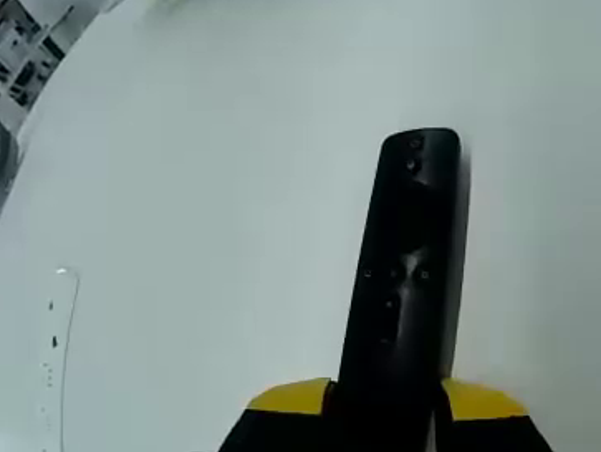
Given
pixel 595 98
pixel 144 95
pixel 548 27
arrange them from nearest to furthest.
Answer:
1. pixel 595 98
2. pixel 548 27
3. pixel 144 95

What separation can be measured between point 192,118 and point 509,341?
0.242m

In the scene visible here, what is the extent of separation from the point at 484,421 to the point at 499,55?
188 millimetres

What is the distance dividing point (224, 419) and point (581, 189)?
0.651ft

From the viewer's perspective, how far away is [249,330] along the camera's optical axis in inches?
6.32

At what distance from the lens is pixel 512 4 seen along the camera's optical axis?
17.2cm

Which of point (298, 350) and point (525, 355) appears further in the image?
point (298, 350)

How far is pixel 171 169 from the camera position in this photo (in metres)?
0.230

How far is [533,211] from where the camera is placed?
0.407 feet

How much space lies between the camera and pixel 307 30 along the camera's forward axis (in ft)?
0.771

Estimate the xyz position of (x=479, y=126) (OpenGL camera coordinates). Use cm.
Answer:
(8.6, 4.9, -14.9)

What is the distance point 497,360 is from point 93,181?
0.328 m

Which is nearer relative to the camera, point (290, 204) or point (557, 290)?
point (557, 290)

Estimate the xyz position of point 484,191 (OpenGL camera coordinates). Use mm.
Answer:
(80, 15, -137)

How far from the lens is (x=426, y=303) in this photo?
11.2cm

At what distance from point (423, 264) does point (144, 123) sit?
26.0 cm

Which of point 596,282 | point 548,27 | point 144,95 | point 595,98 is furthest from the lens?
point 144,95

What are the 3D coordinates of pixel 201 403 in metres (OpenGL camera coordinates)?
(-0.055, -0.088, -0.157)

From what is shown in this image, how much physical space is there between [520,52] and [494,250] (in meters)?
0.126

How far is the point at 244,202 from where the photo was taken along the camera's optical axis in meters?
0.190

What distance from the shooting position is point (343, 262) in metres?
0.153

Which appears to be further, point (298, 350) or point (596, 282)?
point (298, 350)

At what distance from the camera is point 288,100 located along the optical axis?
208 millimetres
